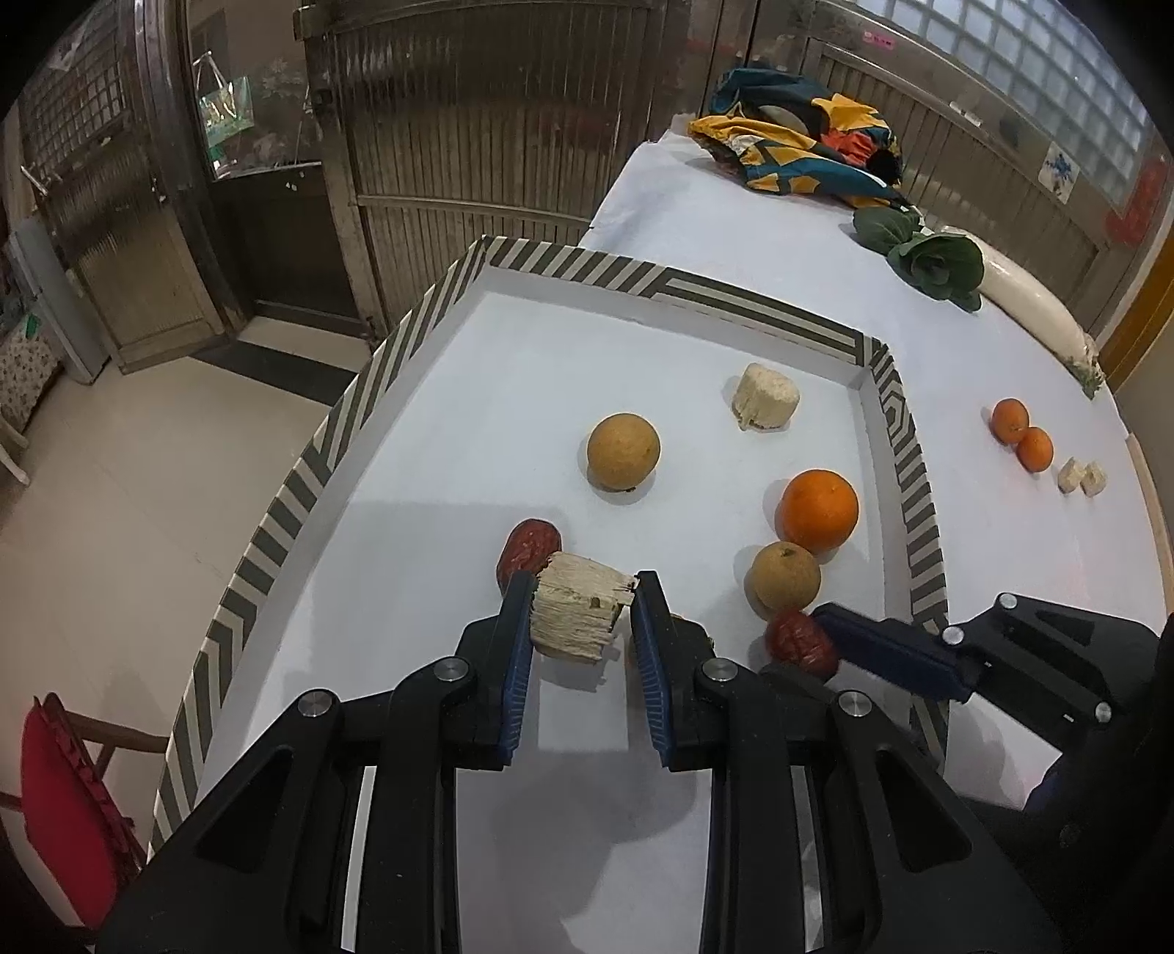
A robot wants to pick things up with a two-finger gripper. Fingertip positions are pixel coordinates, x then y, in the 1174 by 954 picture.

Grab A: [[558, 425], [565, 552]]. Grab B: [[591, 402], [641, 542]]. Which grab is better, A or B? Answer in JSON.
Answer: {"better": "B", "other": "slips"}

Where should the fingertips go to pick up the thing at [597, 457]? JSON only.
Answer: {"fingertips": [[559, 449], [679, 481]]}

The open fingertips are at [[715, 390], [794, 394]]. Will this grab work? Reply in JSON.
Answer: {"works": true}

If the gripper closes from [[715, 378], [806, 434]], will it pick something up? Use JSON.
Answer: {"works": true}

